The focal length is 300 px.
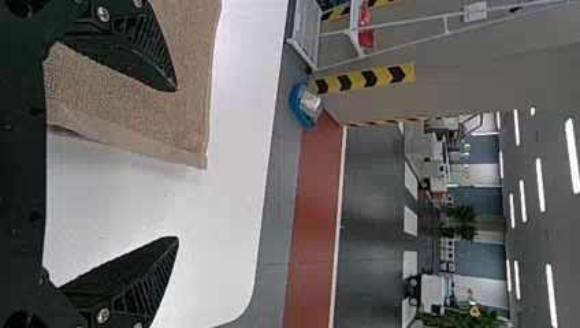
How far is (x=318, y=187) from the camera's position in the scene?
8.520ft

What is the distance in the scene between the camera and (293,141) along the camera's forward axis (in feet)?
7.190

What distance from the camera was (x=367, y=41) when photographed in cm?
199.3

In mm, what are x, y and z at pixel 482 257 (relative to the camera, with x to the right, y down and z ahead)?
(7513, 3805, 11783)

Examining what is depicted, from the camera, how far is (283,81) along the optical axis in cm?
207.0

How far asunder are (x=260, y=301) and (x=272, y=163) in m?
0.854

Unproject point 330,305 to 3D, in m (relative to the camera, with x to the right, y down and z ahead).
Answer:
(0.335, 1.334, 2.760)

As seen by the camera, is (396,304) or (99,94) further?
(396,304)

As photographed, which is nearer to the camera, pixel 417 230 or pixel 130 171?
pixel 130 171

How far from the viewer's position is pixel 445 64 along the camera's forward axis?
187.5cm

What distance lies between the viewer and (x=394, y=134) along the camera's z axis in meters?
5.470

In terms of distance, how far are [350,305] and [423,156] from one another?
4598 millimetres

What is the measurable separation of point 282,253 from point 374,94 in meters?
1.369

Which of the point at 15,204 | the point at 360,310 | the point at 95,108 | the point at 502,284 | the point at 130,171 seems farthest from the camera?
the point at 502,284

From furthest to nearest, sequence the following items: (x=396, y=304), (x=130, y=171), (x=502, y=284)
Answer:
(x=502, y=284) > (x=396, y=304) > (x=130, y=171)

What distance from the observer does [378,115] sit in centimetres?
264.3

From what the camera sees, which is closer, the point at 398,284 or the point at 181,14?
the point at 181,14

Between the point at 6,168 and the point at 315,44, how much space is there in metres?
2.443

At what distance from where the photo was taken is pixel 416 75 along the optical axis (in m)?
1.996

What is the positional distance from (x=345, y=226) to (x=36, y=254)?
3.223m

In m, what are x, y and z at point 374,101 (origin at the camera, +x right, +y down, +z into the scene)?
(0.647, -0.495, 2.410)

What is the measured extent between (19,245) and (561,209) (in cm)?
754.3

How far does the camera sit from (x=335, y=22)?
7.808 ft
